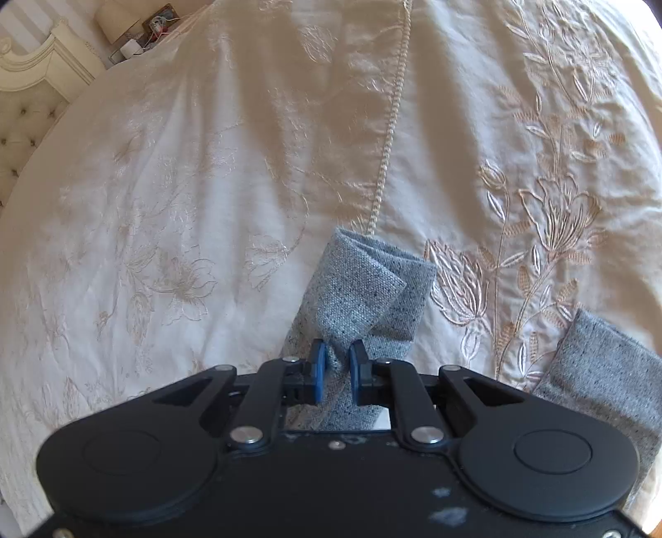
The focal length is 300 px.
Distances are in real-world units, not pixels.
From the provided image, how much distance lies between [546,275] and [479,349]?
6.5 cm

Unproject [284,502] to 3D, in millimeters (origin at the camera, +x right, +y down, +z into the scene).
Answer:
(-9, 38, 39)

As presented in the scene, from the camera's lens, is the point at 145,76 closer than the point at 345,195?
No

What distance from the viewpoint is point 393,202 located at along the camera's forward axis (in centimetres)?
20.8

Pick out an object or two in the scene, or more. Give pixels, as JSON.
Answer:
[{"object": "tufted headboard", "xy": [20, 120]}]

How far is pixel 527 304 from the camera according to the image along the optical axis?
0.170 m

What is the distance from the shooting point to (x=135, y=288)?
11.63 inches

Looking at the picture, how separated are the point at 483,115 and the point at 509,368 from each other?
0.171 metres

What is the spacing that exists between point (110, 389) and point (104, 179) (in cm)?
40.1

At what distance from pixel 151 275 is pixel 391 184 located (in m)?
0.264

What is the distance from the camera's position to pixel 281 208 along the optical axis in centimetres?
26.1

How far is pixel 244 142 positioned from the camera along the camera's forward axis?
0.294m

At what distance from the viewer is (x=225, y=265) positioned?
26.3 cm

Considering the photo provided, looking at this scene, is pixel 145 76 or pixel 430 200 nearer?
pixel 430 200

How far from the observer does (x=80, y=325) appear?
311mm

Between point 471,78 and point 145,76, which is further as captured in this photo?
point 145,76

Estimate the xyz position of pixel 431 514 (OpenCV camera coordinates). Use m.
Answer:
(0.015, 0.038, 0.036)

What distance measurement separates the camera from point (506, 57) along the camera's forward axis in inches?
6.53
